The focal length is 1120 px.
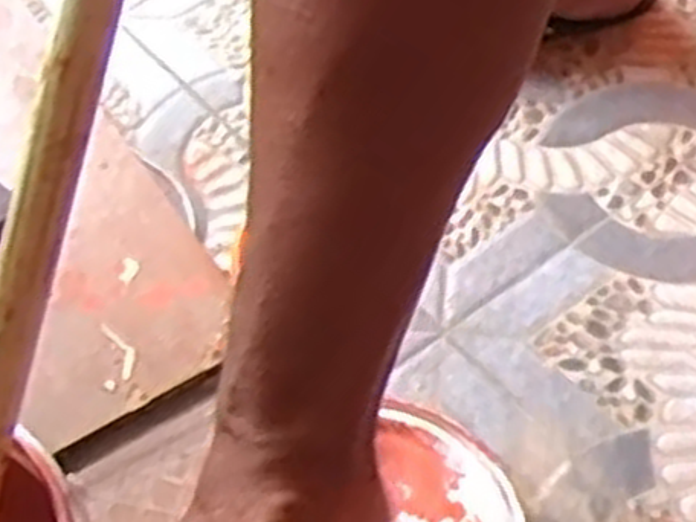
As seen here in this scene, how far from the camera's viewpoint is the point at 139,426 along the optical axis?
0.662 m

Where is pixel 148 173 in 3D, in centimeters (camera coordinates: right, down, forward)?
(-14.0, -6.1, 77.9)

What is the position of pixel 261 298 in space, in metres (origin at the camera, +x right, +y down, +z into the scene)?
(-0.027, 0.012, 0.351)

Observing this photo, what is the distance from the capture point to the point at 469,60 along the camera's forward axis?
0.344 m

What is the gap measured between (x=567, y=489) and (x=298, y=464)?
0.316 m

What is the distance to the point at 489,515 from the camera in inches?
24.09

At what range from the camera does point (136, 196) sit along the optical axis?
761 mm

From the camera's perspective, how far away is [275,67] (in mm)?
343

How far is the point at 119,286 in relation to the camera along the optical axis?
2.321ft

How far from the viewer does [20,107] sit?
821 millimetres

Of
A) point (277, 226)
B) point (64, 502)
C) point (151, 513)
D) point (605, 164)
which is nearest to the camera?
point (277, 226)

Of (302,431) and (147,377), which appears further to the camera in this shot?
(147,377)

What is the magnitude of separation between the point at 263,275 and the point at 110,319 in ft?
1.193

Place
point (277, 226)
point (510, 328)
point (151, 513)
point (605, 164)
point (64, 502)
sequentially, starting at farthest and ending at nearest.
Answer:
point (605, 164)
point (510, 328)
point (151, 513)
point (64, 502)
point (277, 226)

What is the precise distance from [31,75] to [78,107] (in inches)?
19.18

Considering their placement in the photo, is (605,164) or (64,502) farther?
(605,164)

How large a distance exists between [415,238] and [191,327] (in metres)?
0.357

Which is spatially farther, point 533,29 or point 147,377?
point 147,377

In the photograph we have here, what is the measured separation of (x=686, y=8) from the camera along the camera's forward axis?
867 millimetres

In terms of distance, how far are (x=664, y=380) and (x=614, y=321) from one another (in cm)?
4.9

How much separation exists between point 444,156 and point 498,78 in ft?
0.098

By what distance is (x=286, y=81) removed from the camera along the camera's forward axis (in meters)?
0.340

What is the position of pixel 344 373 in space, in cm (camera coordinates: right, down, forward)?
(-0.1, 3.6, 35.9)
